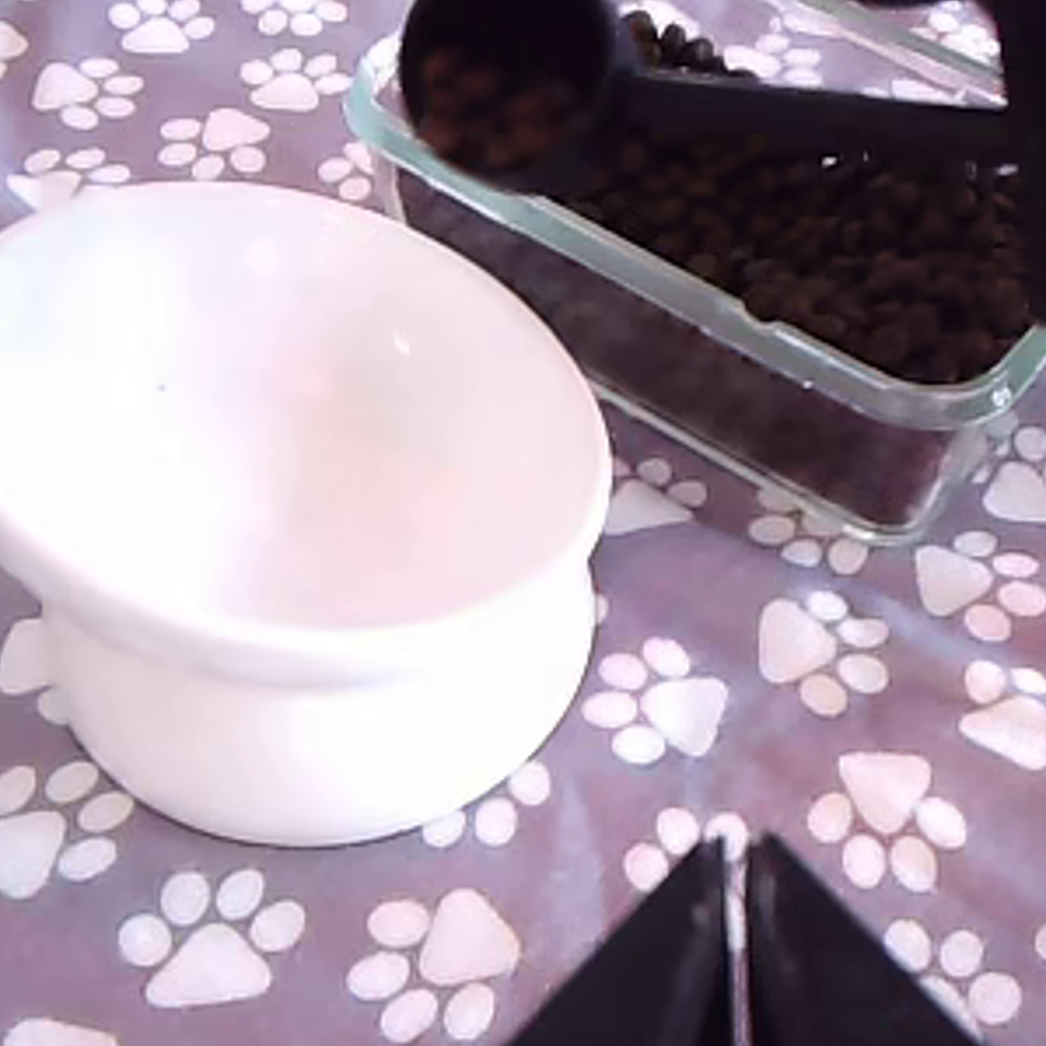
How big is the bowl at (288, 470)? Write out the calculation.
Physical size ≈ 14.6 cm
Edge pixels: (139, 187), (457, 803)
Size in pixels = √((457 − 139)² + (803 − 187)²) = 693 px
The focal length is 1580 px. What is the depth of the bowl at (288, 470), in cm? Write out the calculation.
Distance = focal length × physical size ÷ size in pixels = 1580 × 14.6 ÷ 693 = 33.3 cm
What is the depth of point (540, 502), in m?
0.323
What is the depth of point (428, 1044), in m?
0.304
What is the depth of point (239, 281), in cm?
34.4
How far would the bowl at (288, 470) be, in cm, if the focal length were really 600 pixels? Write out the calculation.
Distance = focal length × physical size ÷ size in pixels = 600 × 14.6 ÷ 693 = 12.6 cm
